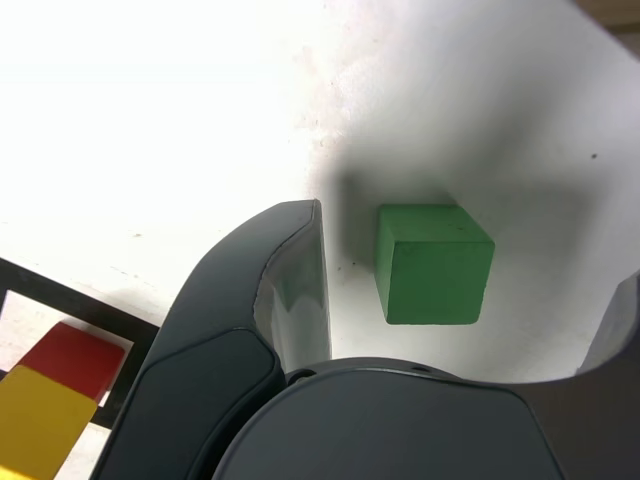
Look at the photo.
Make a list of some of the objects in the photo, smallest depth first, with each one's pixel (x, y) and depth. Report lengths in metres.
green cube: [433, 262], 0.155 m
yellow block: [42, 419], 0.168 m
red block: [87, 364], 0.207 m
black frame: [39, 288], 0.207 m

